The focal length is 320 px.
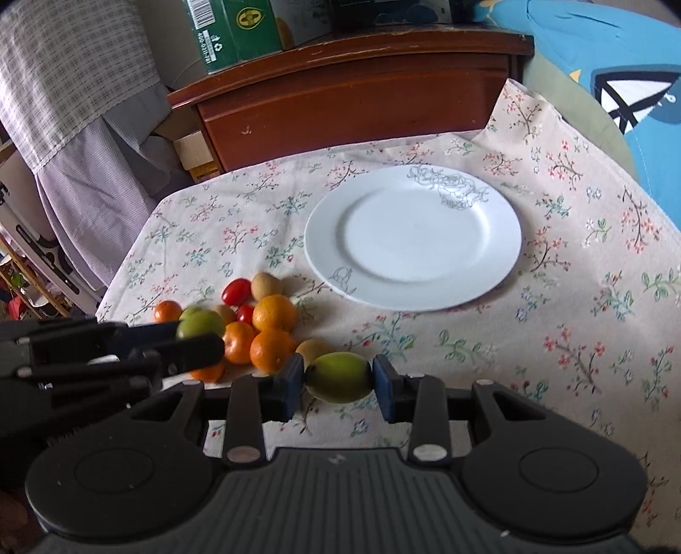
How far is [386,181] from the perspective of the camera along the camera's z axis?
0.34 m

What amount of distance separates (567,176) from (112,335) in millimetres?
406

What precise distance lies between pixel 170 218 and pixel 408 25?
1.652 feet

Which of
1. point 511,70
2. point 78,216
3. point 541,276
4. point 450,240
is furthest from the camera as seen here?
point 78,216

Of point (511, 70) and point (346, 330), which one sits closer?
point (346, 330)

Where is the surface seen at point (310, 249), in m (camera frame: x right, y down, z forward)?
(-0.024, -0.034, 0.286)

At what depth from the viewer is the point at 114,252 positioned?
584 millimetres

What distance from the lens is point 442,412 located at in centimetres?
7.4

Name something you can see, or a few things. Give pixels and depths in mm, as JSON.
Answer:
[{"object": "floral cloth", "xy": [575, 307], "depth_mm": 200}, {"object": "white plate", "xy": [413, 237], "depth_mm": 286}]

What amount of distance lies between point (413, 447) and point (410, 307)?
170mm

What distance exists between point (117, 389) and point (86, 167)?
0.63 meters

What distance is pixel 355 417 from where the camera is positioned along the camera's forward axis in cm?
19.4

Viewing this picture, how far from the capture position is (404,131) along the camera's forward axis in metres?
0.39

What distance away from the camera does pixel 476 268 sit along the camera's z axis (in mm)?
241

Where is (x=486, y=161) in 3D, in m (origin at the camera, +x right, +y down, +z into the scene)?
(0.188, -0.157, 0.345)

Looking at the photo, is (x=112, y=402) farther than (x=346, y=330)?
No

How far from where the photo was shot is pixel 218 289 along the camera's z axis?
11.95 inches

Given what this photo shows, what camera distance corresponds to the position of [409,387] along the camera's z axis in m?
0.10
